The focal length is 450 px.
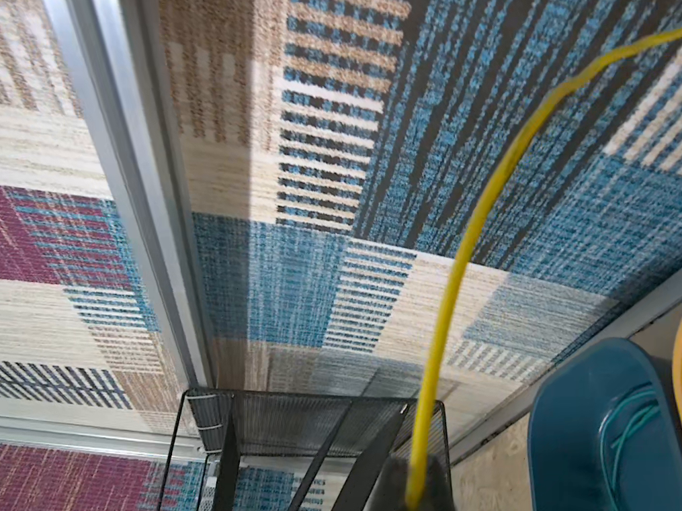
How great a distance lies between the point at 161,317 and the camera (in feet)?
1.314

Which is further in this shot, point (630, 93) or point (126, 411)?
point (126, 411)

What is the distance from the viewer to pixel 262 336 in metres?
0.545

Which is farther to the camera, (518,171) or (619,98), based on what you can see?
(518,171)

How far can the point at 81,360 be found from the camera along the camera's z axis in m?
0.620

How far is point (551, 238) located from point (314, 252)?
201mm

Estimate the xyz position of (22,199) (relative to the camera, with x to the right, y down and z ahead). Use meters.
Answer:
(-0.232, -0.041, 0.377)

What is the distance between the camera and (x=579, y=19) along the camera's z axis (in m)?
0.211

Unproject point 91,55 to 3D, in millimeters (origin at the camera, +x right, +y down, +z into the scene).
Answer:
(-102, -79, 203)

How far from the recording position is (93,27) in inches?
7.79

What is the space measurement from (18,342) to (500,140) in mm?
576

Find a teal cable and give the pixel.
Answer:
(611, 460)

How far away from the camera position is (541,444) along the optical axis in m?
0.371

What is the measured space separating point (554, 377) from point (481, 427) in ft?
1.067

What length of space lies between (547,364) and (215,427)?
17.48 inches

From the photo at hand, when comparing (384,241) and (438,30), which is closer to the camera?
(438,30)

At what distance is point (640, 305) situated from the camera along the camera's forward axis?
0.371 metres

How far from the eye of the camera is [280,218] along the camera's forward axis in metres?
0.373
